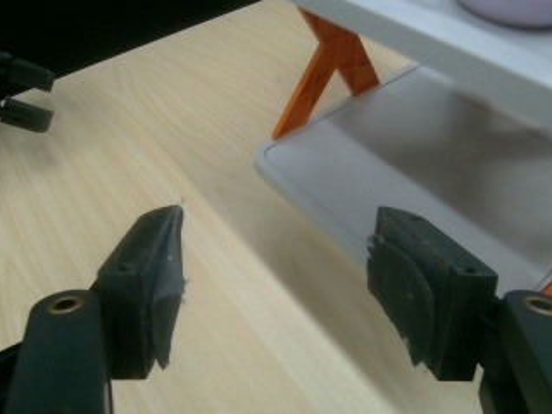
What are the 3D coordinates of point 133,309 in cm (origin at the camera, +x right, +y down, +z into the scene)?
(-2.7, 1.9, 6.8)

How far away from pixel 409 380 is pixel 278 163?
0.20 metres

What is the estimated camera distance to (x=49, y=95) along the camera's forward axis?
0.42 m

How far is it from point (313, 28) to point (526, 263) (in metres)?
0.24

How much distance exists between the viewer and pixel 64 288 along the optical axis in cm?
26.9

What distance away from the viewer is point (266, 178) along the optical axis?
1.100 ft

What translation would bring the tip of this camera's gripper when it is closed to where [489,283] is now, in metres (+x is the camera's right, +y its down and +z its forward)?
(0.041, 0.008, -0.040)

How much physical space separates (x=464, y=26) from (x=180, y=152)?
0.27 m

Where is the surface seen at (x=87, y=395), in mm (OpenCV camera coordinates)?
(-24, 24, 46)

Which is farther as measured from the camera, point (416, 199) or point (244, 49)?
point (244, 49)

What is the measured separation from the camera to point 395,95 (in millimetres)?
401

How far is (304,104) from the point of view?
0.35 m

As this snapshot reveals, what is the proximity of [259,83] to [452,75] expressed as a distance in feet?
1.01

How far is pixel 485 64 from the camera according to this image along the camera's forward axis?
142mm

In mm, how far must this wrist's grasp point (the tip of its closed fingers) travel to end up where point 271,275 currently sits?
173

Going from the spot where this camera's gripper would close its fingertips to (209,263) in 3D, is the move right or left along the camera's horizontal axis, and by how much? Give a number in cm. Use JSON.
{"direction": "left", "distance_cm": 5.0}

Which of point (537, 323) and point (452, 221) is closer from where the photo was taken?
point (537, 323)

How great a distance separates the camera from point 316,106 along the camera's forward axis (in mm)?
400

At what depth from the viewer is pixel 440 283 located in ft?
0.25

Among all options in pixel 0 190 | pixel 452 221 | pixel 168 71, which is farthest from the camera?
pixel 168 71

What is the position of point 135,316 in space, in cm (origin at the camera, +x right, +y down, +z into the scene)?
(-2.6, 2.1, 6.8)

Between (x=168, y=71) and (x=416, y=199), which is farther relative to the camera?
(x=168, y=71)

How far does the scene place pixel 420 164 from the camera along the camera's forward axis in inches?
13.43

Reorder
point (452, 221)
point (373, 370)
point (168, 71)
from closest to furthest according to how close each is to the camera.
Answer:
point (373, 370)
point (452, 221)
point (168, 71)

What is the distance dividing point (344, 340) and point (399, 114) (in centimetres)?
23.5

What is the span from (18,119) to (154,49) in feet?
0.74

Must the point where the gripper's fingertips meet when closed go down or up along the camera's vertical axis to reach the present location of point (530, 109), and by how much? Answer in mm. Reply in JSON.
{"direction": "up", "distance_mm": 40}
